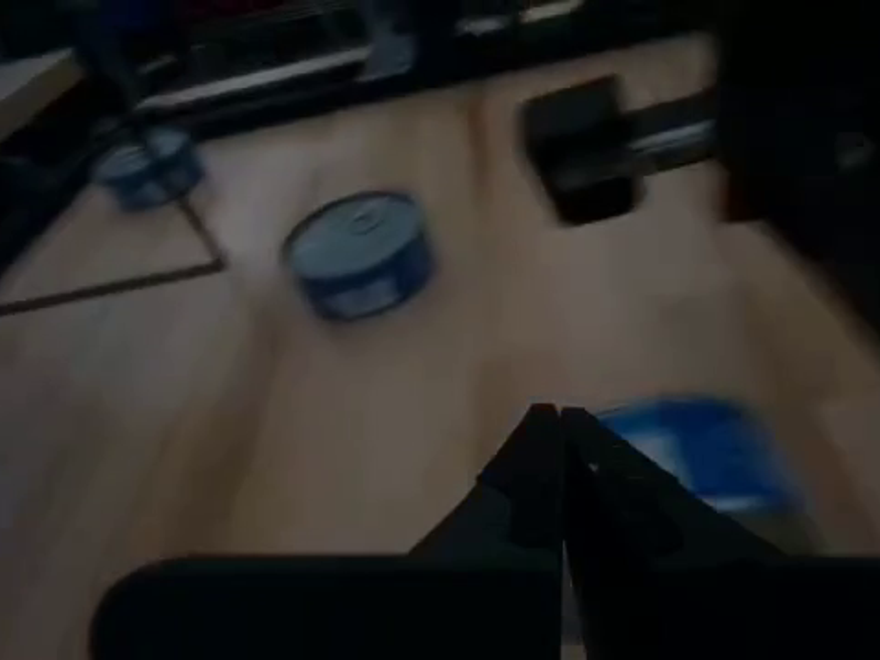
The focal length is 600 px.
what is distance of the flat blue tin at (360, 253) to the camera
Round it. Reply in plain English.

33 cm from the camera.

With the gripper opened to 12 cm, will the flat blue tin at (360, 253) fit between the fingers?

yep

